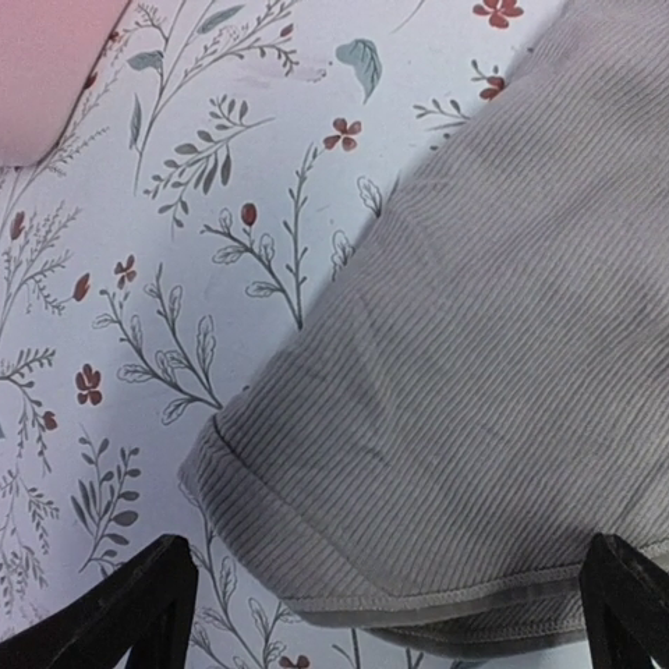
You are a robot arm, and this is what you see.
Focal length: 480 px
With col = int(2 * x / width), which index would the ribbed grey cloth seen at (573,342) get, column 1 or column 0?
column 1
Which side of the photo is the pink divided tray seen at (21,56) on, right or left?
left
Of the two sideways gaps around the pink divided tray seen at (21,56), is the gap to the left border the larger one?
no
